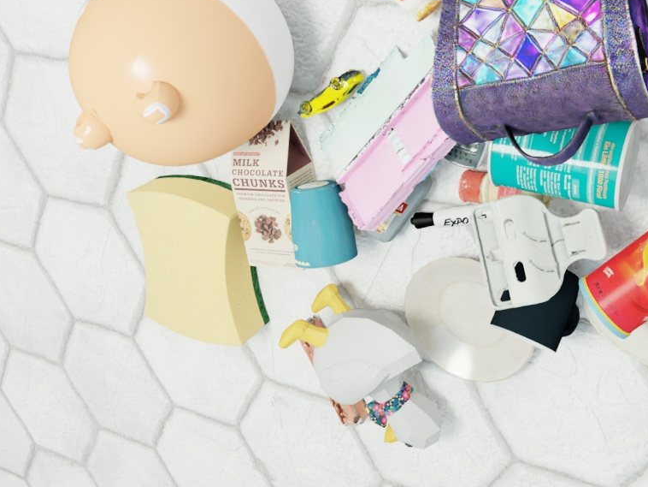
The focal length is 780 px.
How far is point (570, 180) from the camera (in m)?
0.82
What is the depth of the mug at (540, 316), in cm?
96.0
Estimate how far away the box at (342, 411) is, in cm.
120.5
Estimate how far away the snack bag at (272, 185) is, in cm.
110.1
